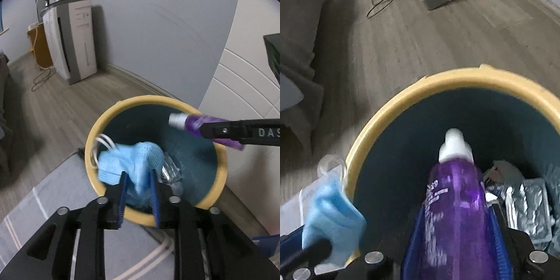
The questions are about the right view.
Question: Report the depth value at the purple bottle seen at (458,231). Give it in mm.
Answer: The purple bottle seen at (458,231) sits about 93 mm away.

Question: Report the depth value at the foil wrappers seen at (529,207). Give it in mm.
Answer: The foil wrappers seen at (529,207) sits about 316 mm away.

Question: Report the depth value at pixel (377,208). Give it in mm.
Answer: Pixel (377,208) sits about 288 mm away.

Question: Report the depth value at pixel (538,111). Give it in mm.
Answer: Pixel (538,111) sits about 203 mm away.

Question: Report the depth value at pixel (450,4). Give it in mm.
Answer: Pixel (450,4) sits about 795 mm away.

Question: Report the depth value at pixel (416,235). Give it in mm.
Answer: Pixel (416,235) sits about 95 mm away.

